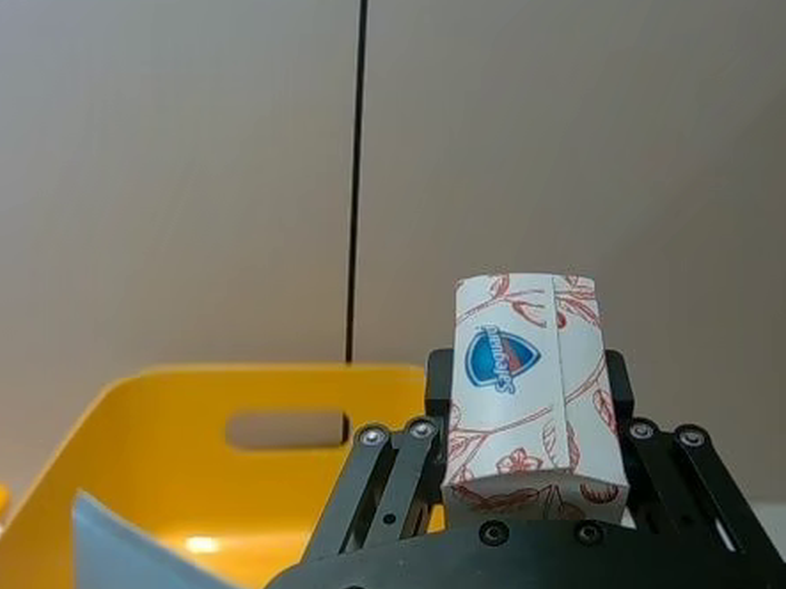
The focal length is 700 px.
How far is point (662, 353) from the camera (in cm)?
48.9
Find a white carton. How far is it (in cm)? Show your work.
Pixel: (534, 444)
Endpoints: (453, 398), (611, 398)
Size in the image = 611 - 453 = 158 px
Actual size ~ 3.3 cm
Depth = focal length * actual size / size in the image = 700 * 3.3 / 158 = 14.6 cm
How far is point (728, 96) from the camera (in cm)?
44.5
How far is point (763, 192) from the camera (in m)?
0.467
